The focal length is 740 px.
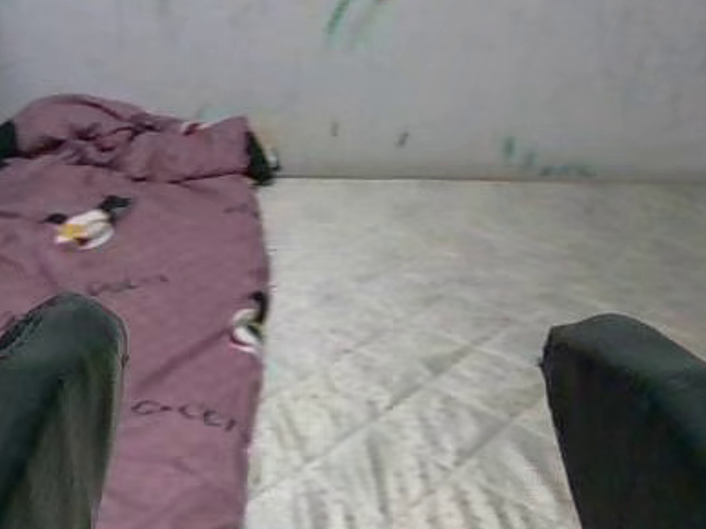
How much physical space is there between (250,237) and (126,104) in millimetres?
411

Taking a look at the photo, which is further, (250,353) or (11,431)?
(250,353)

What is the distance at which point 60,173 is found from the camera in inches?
42.93

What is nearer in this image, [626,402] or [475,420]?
[626,402]

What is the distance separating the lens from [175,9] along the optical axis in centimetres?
117.7

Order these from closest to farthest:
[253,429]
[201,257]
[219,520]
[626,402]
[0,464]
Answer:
[0,464] < [626,402] < [219,520] < [253,429] < [201,257]

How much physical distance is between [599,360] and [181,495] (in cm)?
52.9

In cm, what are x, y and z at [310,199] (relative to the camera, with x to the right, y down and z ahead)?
(-7.1, -10.5, 120.9)

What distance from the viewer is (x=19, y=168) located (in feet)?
3.630

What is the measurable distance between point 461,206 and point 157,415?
2.308 ft

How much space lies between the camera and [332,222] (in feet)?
3.688

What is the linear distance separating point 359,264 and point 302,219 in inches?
6.58

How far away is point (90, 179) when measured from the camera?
108.5 cm

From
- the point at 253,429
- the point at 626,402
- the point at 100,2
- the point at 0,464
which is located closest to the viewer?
the point at 0,464

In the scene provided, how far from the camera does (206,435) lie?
63.3 centimetres

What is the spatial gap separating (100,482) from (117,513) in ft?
1.650

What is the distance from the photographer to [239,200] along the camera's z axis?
1085 millimetres

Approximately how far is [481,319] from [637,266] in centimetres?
29.3

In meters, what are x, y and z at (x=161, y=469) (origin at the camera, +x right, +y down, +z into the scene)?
(-0.157, 0.168, 0.586)

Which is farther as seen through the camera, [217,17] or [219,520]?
[217,17]

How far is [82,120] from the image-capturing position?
1.163 metres

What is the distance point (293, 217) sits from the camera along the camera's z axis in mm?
1136

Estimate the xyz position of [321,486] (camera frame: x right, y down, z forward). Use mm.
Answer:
(-28, 191, 628)
